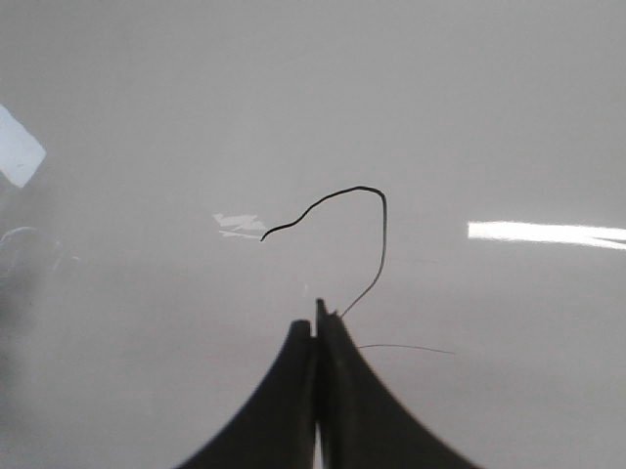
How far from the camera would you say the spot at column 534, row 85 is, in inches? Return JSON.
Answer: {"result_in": 14.3}
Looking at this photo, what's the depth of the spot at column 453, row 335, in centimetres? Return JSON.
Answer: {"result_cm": 36.4}
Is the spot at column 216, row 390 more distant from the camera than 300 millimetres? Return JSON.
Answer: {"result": true}
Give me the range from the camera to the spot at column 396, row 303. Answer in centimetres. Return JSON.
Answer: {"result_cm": 38.3}
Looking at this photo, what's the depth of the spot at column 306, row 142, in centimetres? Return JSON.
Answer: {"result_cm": 42.7}
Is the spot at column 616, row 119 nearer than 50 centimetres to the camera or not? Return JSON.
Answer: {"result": true}
